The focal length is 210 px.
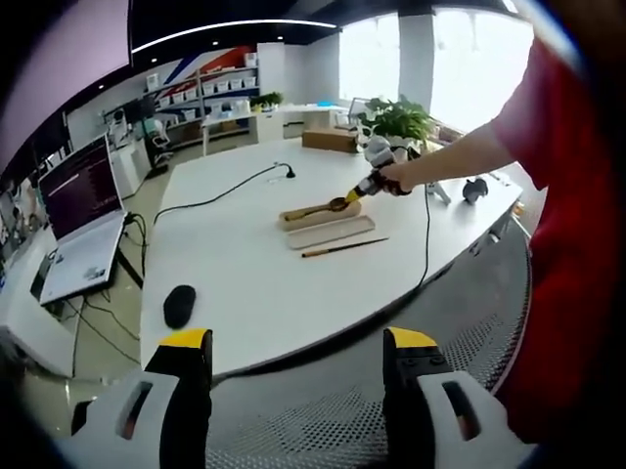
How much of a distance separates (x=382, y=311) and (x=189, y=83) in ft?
20.837

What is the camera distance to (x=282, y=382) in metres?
0.264

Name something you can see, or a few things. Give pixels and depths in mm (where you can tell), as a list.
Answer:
- black cable (225, 192)
- black mouse (178, 305): 331 mm
- plant (396, 119): 876 mm
- mesh chair (323, 411)
- laptop (83, 220)
- pale wooden cutlery case (315, 218): 555 mm

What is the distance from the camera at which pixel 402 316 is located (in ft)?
1.112

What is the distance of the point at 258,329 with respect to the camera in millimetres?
332

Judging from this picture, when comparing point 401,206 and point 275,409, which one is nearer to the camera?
point 275,409

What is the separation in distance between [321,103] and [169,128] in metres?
4.012

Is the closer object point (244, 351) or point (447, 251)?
point (244, 351)

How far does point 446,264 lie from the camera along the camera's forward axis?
43.7 cm

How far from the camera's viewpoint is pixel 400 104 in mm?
843

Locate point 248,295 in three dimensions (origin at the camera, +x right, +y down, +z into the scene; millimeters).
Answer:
(-115, 118, 389)

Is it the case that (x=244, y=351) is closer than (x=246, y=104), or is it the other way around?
(x=244, y=351)

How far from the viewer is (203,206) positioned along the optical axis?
64.6cm

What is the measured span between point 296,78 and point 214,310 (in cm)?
603.0

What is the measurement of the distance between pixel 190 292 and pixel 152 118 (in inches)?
177.87

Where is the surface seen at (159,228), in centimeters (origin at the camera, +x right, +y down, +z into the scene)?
(-48.7, -2.6, 56.1)

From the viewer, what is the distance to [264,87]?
4.380 meters

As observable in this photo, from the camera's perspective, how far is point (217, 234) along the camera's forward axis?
535 mm
